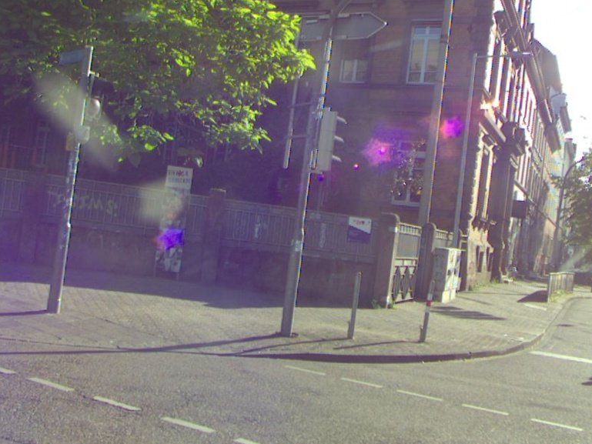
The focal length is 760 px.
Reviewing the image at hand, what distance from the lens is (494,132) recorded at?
3000cm

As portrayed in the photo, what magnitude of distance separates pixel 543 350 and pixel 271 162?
13.2 m

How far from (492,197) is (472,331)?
18.2 m

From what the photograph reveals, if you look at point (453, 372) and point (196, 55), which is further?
point (196, 55)

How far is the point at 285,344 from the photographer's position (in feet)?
34.1

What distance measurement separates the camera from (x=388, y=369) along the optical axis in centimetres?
1012

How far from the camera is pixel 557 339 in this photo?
17851mm

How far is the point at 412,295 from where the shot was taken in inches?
753

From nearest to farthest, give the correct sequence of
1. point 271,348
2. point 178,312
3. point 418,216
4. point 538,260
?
point 271,348 → point 178,312 → point 418,216 → point 538,260

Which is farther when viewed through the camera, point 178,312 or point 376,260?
point 376,260

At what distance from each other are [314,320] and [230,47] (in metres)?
4.90

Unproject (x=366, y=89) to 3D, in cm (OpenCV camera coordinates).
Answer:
(264, -483, 2896)

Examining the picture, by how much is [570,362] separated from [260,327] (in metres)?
5.67

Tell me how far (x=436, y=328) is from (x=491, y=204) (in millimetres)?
19095

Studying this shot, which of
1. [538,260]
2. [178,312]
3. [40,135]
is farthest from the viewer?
[538,260]

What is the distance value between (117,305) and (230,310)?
6.84 ft

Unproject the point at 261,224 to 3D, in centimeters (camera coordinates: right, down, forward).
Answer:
(-73, 5, 1580)

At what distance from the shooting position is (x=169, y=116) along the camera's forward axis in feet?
42.8

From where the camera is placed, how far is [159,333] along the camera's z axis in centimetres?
980

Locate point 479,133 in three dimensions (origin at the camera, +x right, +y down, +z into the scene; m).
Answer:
(6.37, -2.98, 26.95)

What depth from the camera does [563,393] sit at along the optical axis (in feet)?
32.4

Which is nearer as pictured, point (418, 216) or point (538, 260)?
point (418, 216)

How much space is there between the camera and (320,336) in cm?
1138
